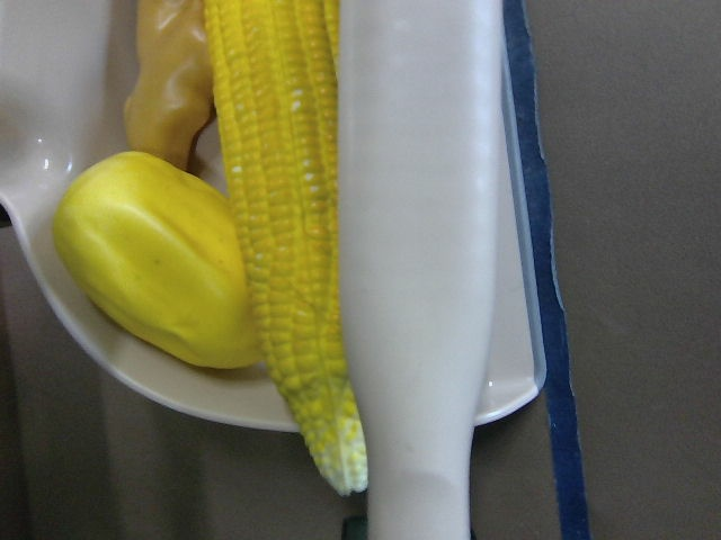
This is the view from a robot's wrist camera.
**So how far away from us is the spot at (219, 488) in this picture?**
Estimated at 25.2 cm.

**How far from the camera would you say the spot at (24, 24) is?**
About 18.7 cm.

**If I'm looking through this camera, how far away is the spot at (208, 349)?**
Looks like 18.1 cm.

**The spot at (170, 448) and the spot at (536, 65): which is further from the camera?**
The spot at (170, 448).

